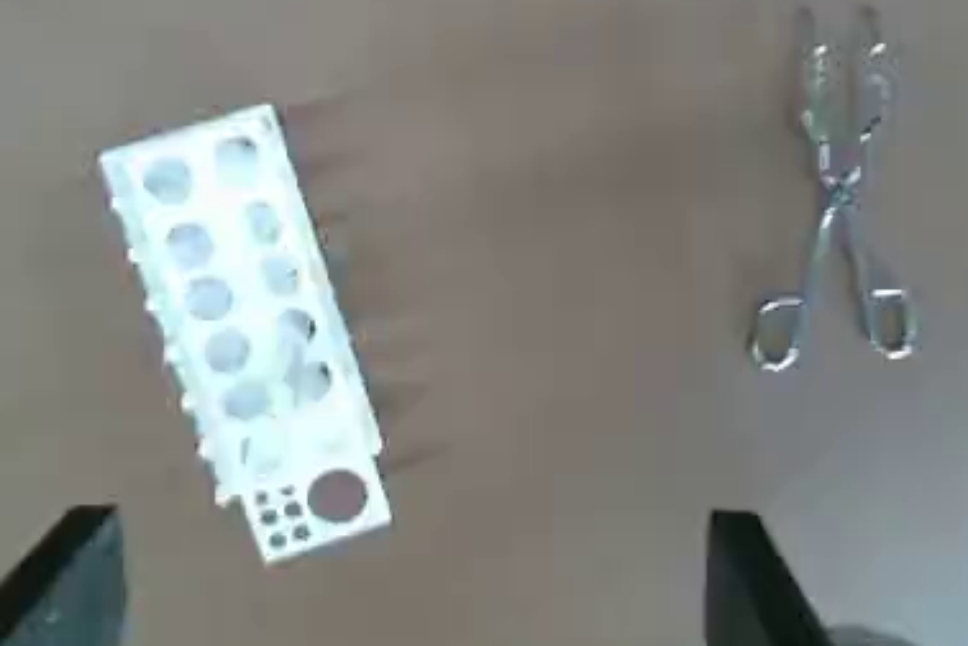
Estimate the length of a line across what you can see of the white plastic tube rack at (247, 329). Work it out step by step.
Physical size: about 22.8 cm
Edges: (183, 127), (325, 544)
Apparent size = sqrt((325 - 183)^2 + (544 - 127)^2) = 441 px
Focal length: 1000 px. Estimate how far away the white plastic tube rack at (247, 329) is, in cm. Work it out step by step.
Depth = focal length * physical size / apparent size = 1000 * 22.8 / 441 = 51.7 cm
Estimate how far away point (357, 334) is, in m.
0.601
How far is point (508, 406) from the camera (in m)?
0.623
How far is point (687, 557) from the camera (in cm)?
65.8
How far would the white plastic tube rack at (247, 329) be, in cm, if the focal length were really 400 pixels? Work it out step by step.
Depth = focal length * physical size / apparent size = 400 * 22.8 / 441 = 20.7 cm
